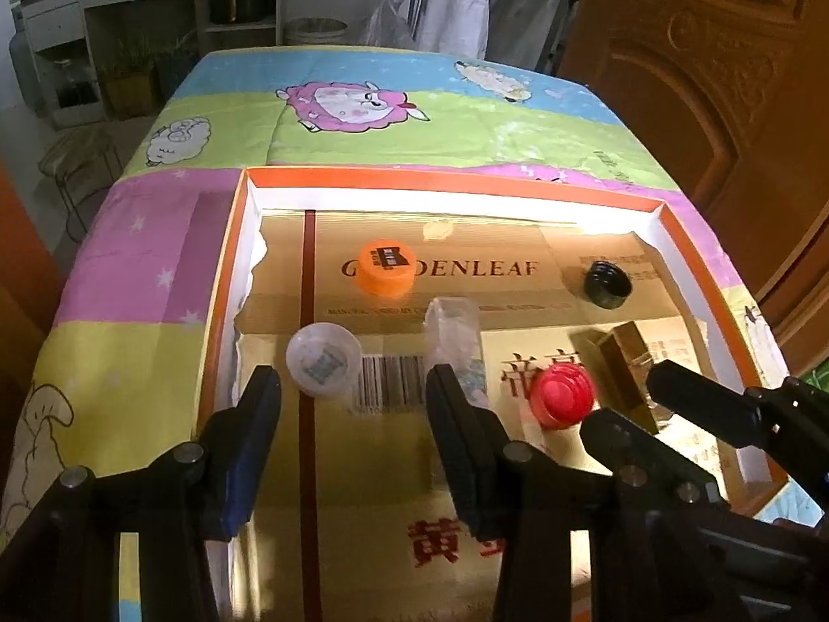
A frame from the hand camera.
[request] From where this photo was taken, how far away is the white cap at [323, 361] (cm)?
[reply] About 16.0 cm.
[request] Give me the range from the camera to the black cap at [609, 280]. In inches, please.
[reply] About 7.9 in.
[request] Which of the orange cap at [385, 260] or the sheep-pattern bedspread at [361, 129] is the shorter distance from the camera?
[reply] The orange cap.
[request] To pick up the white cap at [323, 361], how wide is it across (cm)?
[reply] About 3.1 cm.
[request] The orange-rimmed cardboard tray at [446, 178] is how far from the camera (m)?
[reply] About 0.223 m.
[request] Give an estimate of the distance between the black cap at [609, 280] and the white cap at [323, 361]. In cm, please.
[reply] About 16.9 cm.
